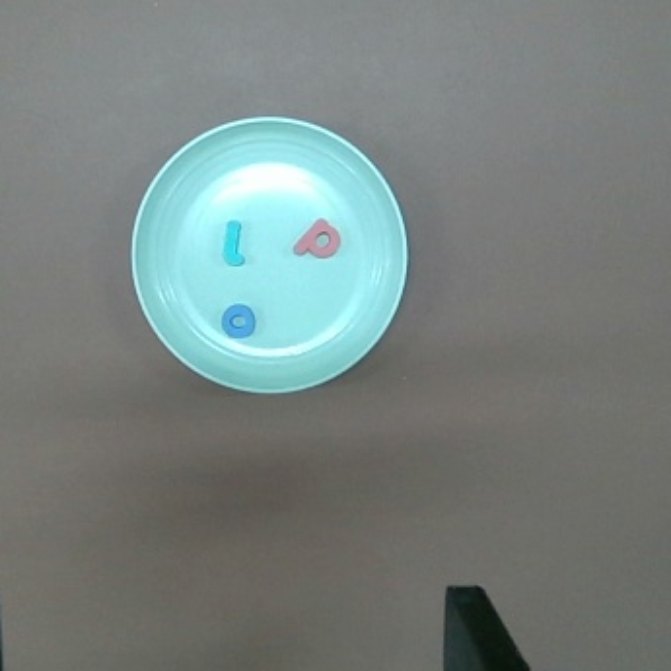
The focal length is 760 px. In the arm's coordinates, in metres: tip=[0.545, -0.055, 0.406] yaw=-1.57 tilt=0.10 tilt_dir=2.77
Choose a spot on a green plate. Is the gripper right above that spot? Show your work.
Green plate: at (269, 236)
Going straight down, the gripper lands at: (278, 304)
Gap right in the image ≈ -0.006 m
Gap up in the image ≈ 0.050 m
Image right, in the arm's axes = (cos(yaw), sin(yaw)) = (cos(-1.57), sin(-1.57)) = (0.001, -1.000)
Image up, in the arm's axes = (-sin(yaw), cos(yaw)) = (1.000, 0.001)
Move = gap right × image right + gap up × image up = -0.006 × (0.001, -1.000) + 0.050 × (1.000, 0.001) = (0.050, 0.006) m
Target = tip + move = (0.545, -0.055) + (0.050, 0.006) = (0.595, -0.049) m
Length of the move = √(0.050² + 0.006²) = 0.050 m
Lined up (within 0.02 m)? 0.050 ≥ 0.02, so no
